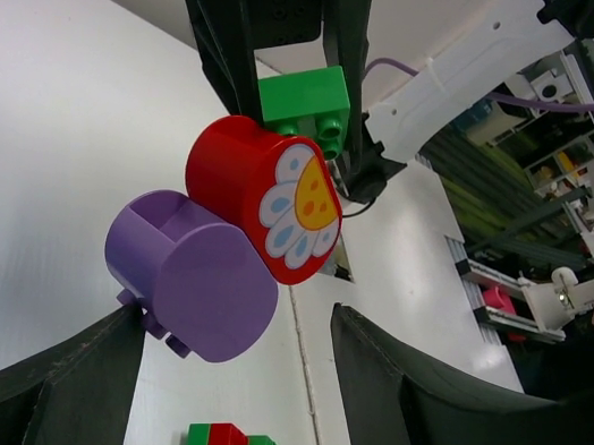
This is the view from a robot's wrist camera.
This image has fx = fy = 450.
In image coordinates, is the purple curved plastic brick at column 192, row 268 located right or left of the green studded square brick at column 305, row 102?
=> Left.
vertically in the picture, does the green studded square brick at column 305, row 102 go down or up to reach the red lego at column 263, row 180?
=> Down.
Would the purple curved plastic brick at column 192, row 268 turn out too wide for fingers spreading to 20 mm? Write 1 for yes and 0 for no.
=> 1
in the photo, does the red lego at column 263, row 180 have to go down or up to get to the purple curved plastic brick at column 192, row 268?
=> Down.
Would the red lego at column 263, row 180 be narrow enough for fingers opened to 90 mm? Write 1 for yes and 0 for no.
=> 1
